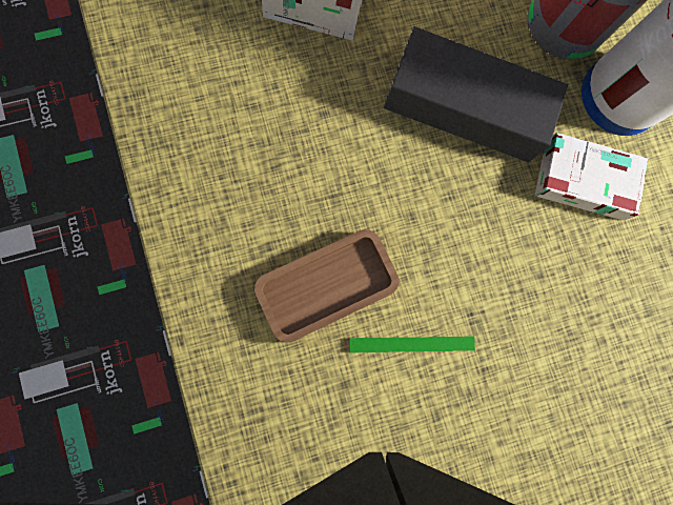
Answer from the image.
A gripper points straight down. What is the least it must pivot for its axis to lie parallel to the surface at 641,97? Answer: approximately 0°
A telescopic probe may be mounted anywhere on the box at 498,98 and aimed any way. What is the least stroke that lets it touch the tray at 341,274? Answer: approximately 3.9 inches
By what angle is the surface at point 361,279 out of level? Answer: approximately 0°
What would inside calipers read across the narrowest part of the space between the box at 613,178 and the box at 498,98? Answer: approximately 0.3 inches
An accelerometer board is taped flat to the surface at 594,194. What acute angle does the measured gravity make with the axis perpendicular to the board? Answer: approximately 0°
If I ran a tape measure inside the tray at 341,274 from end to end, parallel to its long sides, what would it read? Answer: approximately 3.4 inches
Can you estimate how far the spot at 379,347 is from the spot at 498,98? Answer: approximately 7.9 inches
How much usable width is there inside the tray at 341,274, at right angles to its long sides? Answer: approximately 1.6 inches
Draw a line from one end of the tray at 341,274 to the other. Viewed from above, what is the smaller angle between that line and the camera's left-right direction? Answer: approximately 26°
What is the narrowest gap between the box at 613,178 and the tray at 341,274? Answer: approximately 5.0 inches
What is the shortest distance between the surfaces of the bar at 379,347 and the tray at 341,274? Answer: approximately 0.6 inches
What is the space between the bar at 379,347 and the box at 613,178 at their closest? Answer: approximately 4.7 inches
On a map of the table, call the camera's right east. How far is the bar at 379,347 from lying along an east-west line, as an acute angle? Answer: approximately 1°
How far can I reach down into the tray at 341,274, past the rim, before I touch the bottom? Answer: approximately 0.3 inches
